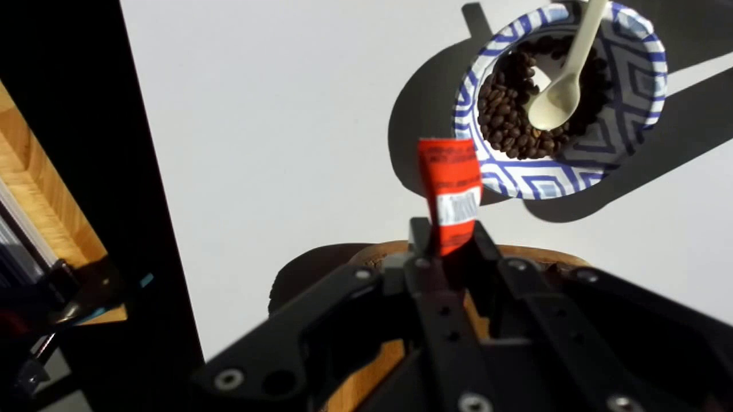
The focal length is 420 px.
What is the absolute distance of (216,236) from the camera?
1.300ft

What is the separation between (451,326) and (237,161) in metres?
0.30

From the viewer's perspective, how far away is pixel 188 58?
30.6 cm

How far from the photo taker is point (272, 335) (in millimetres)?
95

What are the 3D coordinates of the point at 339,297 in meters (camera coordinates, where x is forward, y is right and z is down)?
(0.109, -0.008, 0.023)

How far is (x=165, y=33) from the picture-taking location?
297 mm

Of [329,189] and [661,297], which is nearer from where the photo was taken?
[661,297]

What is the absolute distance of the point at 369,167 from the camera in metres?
0.36

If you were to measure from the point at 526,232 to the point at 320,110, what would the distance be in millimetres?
225

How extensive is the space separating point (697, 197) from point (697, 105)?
9.4 centimetres

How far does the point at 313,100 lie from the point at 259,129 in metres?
0.05

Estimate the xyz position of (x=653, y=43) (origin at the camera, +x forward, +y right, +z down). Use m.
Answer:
(0.270, 0.183, -0.105)

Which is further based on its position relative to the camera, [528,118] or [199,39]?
[528,118]

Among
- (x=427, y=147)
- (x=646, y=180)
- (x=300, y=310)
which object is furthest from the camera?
(x=646, y=180)

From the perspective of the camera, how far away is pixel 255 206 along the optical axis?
1.244ft

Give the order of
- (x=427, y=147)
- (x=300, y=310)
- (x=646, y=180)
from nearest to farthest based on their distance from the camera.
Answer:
(x=300, y=310), (x=427, y=147), (x=646, y=180)

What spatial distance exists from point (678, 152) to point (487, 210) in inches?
6.46

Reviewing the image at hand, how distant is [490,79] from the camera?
12.31 inches

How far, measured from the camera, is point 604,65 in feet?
1.01

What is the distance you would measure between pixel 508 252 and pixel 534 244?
7.1 centimetres

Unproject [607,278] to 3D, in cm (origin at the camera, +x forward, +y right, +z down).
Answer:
(12.0, 6.8, 2.0)

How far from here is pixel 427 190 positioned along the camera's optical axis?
5.58 inches
